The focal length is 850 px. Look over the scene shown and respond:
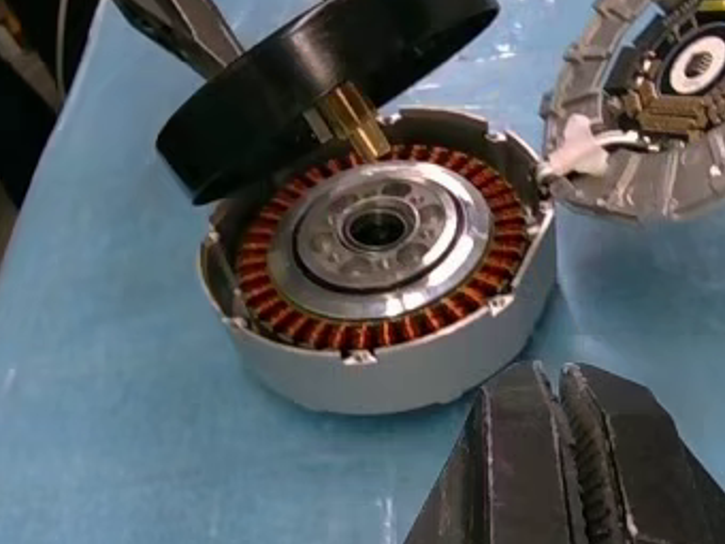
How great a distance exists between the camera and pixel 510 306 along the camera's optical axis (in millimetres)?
195

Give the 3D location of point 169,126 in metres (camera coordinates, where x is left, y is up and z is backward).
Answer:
(0.042, 0.032, -0.192)

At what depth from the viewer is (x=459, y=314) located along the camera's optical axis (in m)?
0.199

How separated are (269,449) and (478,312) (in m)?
0.067

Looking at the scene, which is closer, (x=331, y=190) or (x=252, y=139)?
(x=252, y=139)

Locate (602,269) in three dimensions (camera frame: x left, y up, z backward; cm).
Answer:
(-6.9, 0.1, -23.5)

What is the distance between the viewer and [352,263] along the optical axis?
0.216 meters

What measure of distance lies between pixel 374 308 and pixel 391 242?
0.024 meters

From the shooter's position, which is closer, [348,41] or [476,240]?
[348,41]

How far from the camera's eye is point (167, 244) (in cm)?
28.2

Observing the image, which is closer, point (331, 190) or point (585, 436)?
point (585, 436)

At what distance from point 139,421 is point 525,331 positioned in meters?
0.107

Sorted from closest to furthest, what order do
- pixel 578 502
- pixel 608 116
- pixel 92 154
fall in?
1. pixel 578 502
2. pixel 608 116
3. pixel 92 154

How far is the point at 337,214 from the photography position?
9.04 inches

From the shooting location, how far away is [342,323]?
205mm

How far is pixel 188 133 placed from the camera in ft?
0.621

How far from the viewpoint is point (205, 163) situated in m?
0.191

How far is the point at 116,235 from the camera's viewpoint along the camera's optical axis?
291mm

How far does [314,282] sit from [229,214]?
1.47 inches

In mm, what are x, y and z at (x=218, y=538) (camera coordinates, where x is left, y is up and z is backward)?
(34, -64, -204)

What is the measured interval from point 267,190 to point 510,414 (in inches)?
6.80

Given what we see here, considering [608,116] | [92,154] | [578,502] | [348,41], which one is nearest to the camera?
[578,502]

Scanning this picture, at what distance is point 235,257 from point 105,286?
64 mm
